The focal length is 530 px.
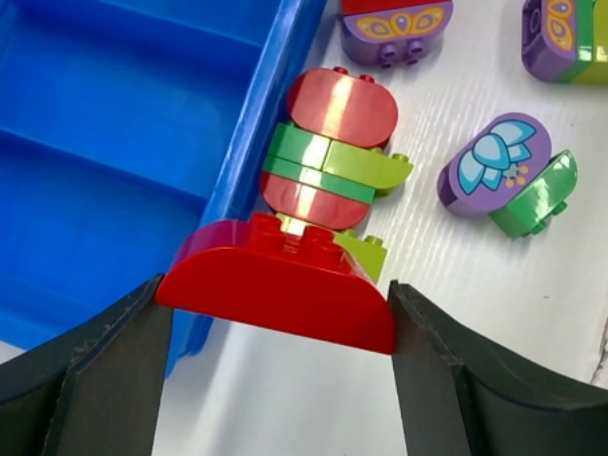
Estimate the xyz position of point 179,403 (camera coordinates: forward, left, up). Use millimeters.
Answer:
(304, 72, -102)

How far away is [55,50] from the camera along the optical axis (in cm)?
33.0

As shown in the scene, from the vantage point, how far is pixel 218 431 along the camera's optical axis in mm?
301

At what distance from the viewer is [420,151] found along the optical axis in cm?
31.8

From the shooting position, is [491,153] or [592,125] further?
[592,125]

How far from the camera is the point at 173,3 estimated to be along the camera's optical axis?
1.087ft

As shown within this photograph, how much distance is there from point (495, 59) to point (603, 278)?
14.7cm

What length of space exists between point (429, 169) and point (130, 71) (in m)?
0.195

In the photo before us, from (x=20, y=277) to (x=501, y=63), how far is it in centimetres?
32.3

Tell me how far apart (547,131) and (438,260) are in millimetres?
93

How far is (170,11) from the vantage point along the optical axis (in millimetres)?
331

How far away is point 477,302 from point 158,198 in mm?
200

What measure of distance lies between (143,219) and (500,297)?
217mm

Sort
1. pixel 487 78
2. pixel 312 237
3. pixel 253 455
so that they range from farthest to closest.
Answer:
pixel 487 78
pixel 253 455
pixel 312 237

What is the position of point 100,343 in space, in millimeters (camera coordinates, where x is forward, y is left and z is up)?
(99, 38, -22)

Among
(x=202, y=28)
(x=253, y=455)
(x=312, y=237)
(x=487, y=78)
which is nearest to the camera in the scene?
(x=312, y=237)

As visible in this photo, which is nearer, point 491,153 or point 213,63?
point 491,153

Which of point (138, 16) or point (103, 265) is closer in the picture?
point (138, 16)

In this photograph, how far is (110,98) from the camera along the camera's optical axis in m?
0.326

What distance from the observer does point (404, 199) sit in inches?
12.39

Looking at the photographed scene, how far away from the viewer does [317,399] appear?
30.2 cm

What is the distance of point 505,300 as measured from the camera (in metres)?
0.306

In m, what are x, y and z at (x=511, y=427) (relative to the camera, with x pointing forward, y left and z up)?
(0.063, -0.025, -0.024)
